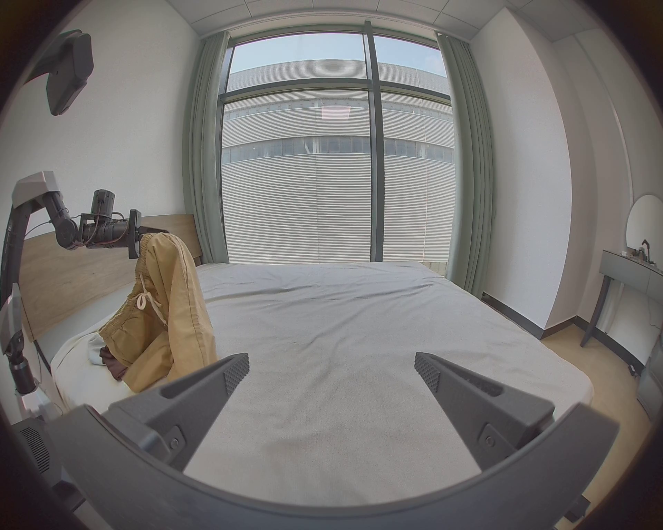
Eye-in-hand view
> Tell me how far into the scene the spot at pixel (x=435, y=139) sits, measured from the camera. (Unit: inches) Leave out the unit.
50.0
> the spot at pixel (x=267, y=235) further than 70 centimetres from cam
yes
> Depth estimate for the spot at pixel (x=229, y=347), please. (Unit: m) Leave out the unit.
0.497
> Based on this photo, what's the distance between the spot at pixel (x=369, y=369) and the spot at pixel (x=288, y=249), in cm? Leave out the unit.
133.3
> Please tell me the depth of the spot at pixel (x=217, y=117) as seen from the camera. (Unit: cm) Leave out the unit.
119.1
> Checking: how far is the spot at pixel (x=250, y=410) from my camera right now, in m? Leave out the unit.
0.307
